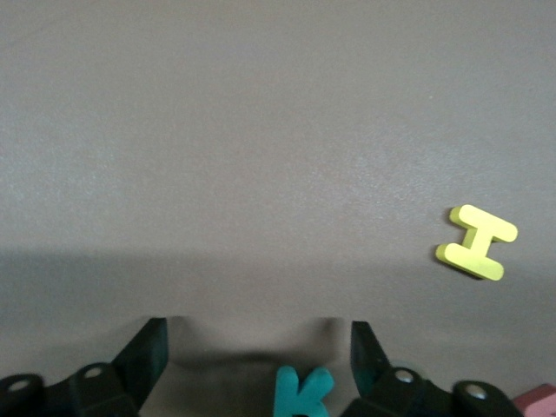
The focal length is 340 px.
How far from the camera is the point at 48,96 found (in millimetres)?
152

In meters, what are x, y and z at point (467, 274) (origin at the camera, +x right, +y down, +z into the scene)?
(0.094, 0.031, 0.168)

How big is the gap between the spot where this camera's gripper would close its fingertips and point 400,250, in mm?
81

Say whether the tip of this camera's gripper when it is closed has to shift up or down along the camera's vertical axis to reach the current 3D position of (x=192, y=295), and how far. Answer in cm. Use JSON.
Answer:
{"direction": "up", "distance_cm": 2.4}

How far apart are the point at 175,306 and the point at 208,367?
0.03m

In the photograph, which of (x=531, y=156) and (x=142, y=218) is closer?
(x=142, y=218)

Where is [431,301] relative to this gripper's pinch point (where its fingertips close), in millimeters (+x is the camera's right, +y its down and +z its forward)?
(85, -18, 1)

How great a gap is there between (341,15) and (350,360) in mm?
167

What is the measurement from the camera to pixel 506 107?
17.4 centimetres

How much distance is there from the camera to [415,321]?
0.16 m

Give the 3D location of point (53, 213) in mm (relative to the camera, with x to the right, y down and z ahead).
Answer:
(-102, 0, 150)

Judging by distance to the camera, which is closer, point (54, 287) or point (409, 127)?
point (54, 287)

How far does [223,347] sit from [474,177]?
14.9 centimetres

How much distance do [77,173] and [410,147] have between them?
15.9cm

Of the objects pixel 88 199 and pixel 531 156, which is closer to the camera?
pixel 88 199

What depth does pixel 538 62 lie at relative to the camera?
0.582 ft

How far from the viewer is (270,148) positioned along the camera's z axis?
0.529 feet

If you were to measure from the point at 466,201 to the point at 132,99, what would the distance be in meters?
0.17

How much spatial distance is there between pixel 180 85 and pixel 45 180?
7.4cm

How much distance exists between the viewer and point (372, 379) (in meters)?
0.12

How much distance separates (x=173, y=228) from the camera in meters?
0.15

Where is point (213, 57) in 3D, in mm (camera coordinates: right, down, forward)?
(-32, -74, 161)

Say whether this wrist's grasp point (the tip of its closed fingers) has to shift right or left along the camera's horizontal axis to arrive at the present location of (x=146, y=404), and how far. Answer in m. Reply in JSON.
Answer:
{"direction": "left", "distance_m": 0.050}

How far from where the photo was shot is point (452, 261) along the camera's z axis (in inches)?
6.25

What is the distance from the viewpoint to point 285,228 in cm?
16.0
